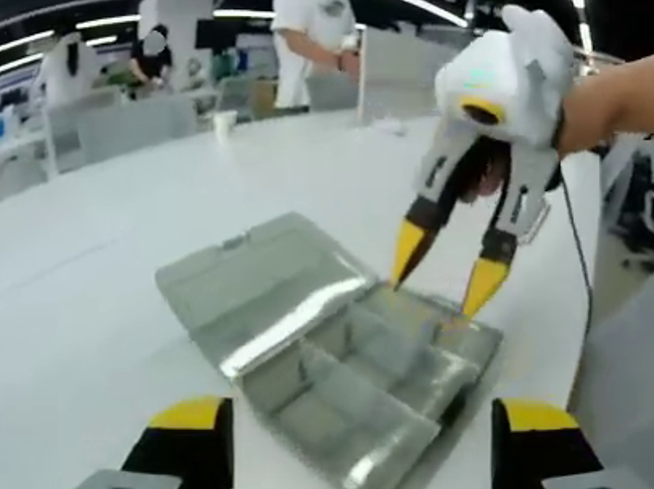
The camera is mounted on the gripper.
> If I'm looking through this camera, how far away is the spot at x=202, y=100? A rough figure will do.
The camera depth at the spot at x=202, y=100 is 251 centimeters.
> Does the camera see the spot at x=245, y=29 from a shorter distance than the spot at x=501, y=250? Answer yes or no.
no
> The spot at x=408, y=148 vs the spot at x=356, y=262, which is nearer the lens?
Of the spot at x=408, y=148 and the spot at x=356, y=262, the camera is closer to the spot at x=356, y=262.
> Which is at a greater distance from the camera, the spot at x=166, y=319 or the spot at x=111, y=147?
As for the spot at x=166, y=319 and the spot at x=111, y=147, the farther away is the spot at x=111, y=147.
